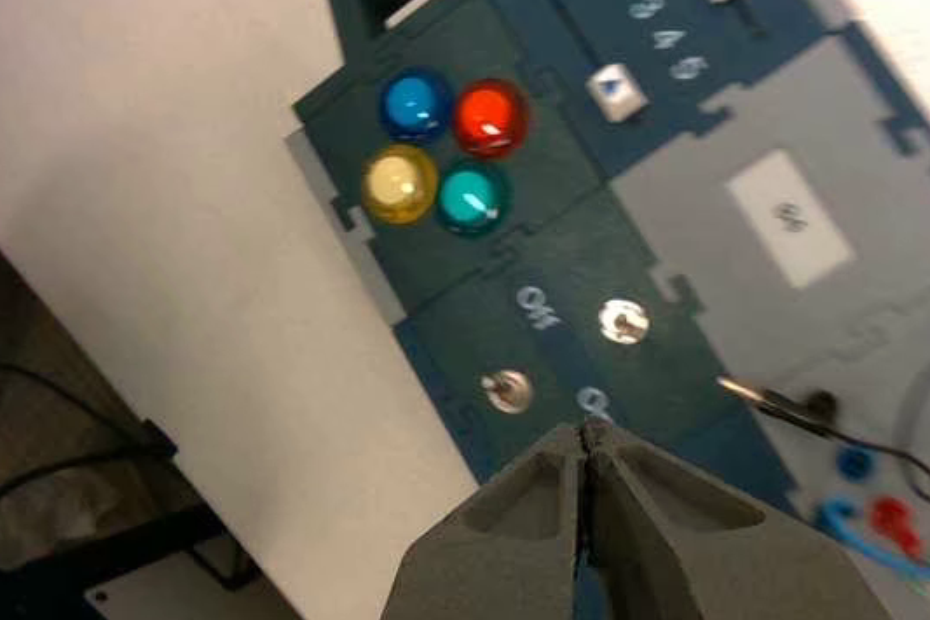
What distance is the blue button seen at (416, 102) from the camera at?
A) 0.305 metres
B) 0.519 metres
A) 0.305 metres
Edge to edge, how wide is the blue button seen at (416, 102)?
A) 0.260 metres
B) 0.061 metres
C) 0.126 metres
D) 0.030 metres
D) 0.030 metres
